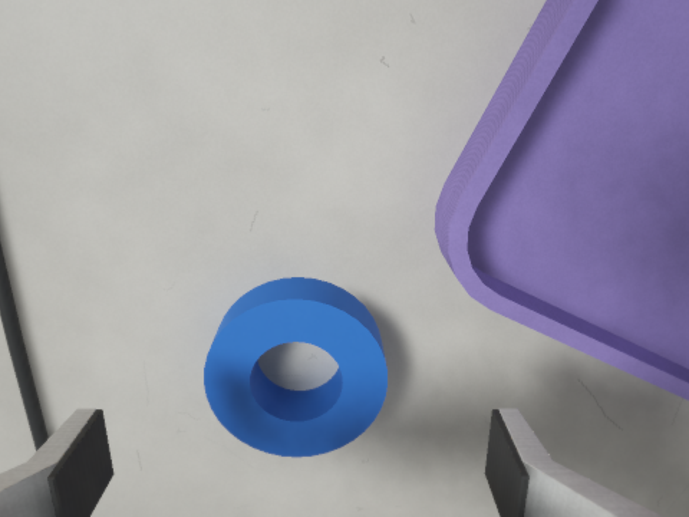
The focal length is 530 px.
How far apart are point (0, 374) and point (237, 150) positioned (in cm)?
12.6

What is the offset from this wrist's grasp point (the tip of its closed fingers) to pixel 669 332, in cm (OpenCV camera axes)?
(13.4, -2.0, 6.1)

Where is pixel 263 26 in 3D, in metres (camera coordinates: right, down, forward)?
(-0.025, -0.071, 0.161)

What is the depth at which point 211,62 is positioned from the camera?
164 millimetres

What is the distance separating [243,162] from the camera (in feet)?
0.575

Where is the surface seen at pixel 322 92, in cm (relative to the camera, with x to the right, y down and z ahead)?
(-0.7, -5.3, 16.8)

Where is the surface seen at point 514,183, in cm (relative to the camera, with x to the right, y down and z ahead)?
(5.7, -2.5, 17.7)

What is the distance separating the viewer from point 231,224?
0.183 meters

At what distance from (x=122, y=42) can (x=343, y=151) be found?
75mm

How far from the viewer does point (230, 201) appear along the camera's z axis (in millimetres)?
180

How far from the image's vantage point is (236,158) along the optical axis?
17.5 cm

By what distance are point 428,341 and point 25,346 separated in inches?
5.87

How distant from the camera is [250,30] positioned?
16.2 cm

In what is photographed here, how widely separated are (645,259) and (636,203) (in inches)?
0.85

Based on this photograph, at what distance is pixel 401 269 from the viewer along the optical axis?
0.190m

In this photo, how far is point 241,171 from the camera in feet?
0.578

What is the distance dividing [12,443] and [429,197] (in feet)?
0.619

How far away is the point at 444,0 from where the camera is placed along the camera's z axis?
0.160m
